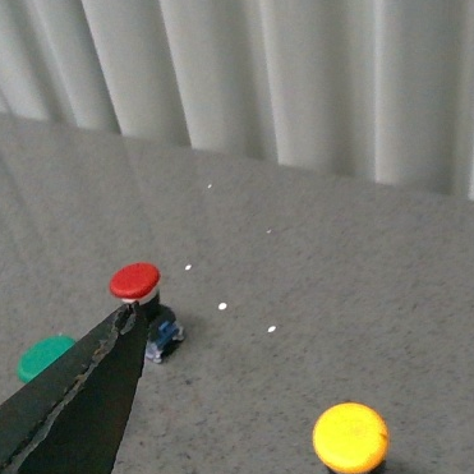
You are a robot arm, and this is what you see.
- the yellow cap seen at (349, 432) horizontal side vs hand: right
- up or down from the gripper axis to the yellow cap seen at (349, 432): down
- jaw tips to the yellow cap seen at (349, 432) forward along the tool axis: 3.5 in
